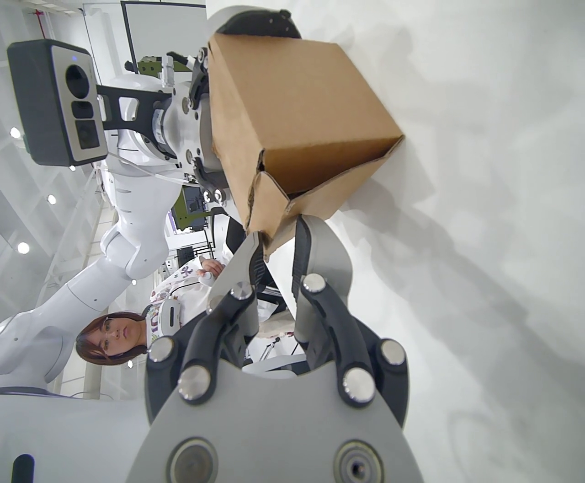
Tell me the distance from the viewpoint to the carton located at <292, 115>. Reply in plain English. Answer: The carton located at <292, 115> is at a depth of 10 centimetres.
Tell me the distance from the viewpoint to the point at <515, 177>. Reply in plain English. Answer: The point at <515, 177> is at a depth of 7 centimetres.
Tell me the distance from the viewpoint to the point at <93, 36>. Reply in plain English. Answer: The point at <93, 36> is at a depth of 393 centimetres.
Tell me the distance from the viewpoint to the point at <370, 278>. Reply in plain English. Answer: The point at <370, 278> is at a depth of 17 centimetres.
Tell me the distance from the viewpoint to the point at <520, 107>. Reply in plain English. Answer: The point at <520, 107> is at a depth of 7 centimetres.
Tell me the distance from the viewpoint to the point at <239, 281>. Reply in plain English. Answer: The point at <239, 281> is at a depth of 9 centimetres.
Is the point at <424, 112> located more distant from the camera compared to the point at <353, 305>? Answer: no
Between the carton located at <292, 115> and the point at <515, 177>, what's the distance? Reply in plain English. Answer: Taking depth into account, the carton located at <292, 115> and the point at <515, 177> are 9 centimetres apart.
